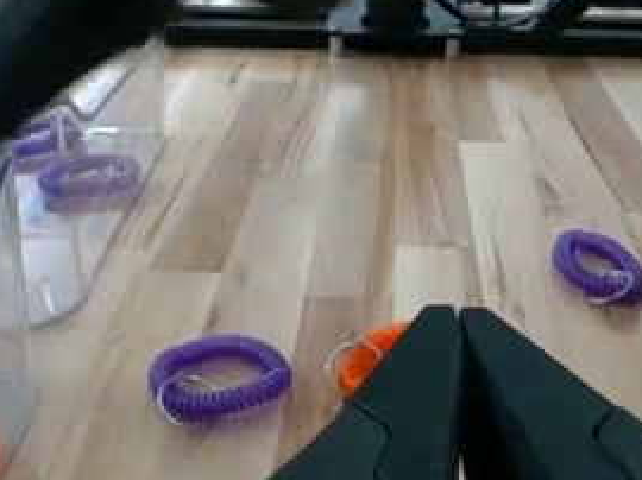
Judging by the image, how wide do you think the purple coil at <198, 407> is?
[A] 101 mm
[B] 53 mm
Answer:
B
